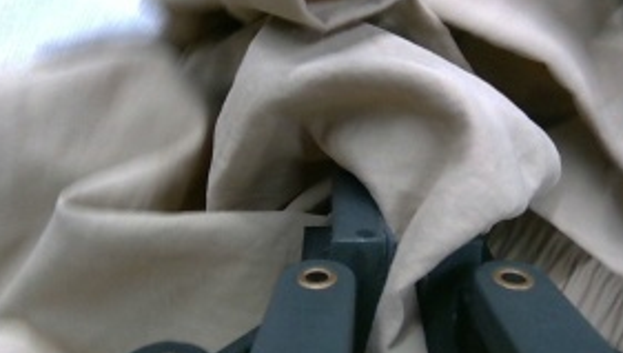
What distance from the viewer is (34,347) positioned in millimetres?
165

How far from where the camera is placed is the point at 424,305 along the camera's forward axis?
0.255ft

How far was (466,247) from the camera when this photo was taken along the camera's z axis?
76mm

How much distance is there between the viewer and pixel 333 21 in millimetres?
97

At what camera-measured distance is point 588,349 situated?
0.183ft

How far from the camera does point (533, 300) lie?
0.211 ft
